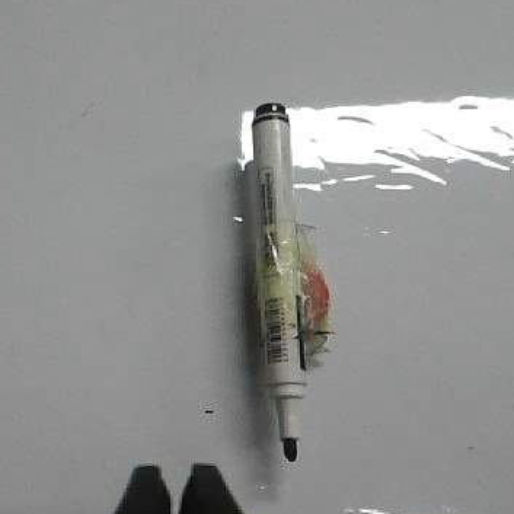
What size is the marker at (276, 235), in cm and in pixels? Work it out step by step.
Actual span ≈ 13.4 cm
Endpoints: (269, 103), (288, 458)
Span in pixels = √((288 - 269)² + (458 - 103)²) = 356 px
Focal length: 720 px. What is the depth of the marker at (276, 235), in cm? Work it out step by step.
Depth = focal length × actual span / span in pixels = 720 × 13.4 / 356 = 27.1 cm
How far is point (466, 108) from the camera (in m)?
0.305
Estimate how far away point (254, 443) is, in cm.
26.6
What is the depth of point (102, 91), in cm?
30.7
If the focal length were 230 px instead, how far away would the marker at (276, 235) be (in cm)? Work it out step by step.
Depth = focal length × actual span / span in pixels = 230 × 13.4 / 356 = 8.7 cm
